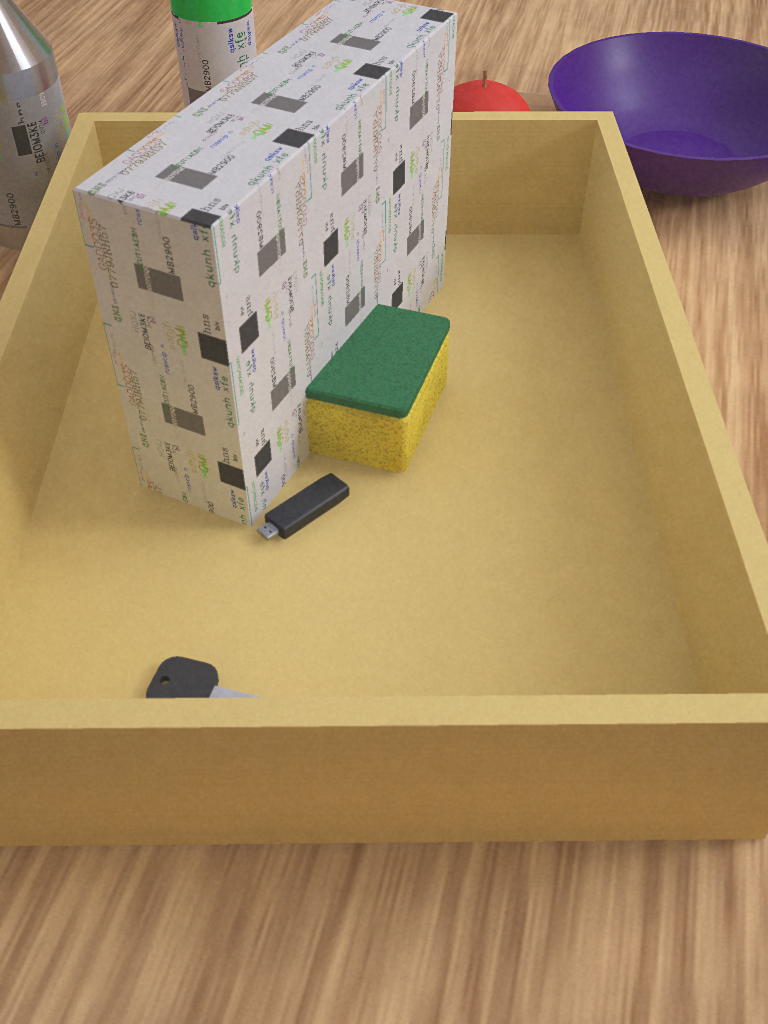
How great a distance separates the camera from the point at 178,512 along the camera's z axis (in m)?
0.471

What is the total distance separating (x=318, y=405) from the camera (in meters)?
0.472

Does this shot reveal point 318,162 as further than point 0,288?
No

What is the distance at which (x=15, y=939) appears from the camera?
342 mm

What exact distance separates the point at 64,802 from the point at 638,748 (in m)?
0.185

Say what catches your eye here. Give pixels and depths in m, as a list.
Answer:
- box [270, 242]: 0.396 m
- plug [304, 507]: 0.462 m

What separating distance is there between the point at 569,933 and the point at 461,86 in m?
0.500

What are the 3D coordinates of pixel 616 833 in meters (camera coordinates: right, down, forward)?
(0.081, 0.111, 0.362)

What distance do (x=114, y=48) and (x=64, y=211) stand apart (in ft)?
1.248

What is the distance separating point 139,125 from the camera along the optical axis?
1.906ft

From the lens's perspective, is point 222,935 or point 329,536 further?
point 329,536

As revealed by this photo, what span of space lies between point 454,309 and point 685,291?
0.446 ft

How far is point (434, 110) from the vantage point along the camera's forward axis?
1.638 ft

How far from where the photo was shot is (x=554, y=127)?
584mm

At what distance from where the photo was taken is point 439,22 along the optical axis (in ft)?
1.567

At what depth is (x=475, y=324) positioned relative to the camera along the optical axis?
0.570m

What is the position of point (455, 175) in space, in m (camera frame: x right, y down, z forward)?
(0.041, -0.195, 0.605)

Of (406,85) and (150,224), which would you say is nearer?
(150,224)
